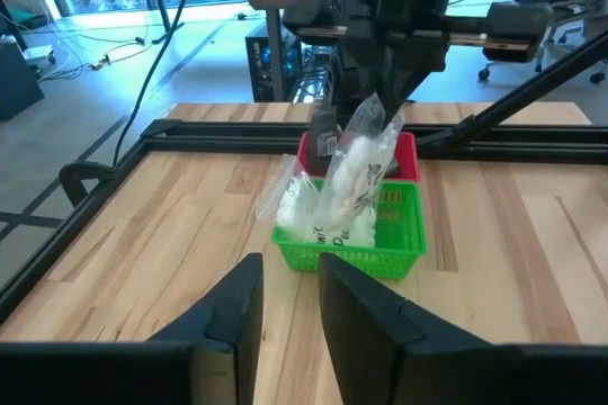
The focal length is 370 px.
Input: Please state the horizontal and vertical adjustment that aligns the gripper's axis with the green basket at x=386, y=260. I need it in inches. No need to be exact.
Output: right 4 inches and down 5 inches
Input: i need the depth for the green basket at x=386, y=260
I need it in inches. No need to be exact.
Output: 14 inches
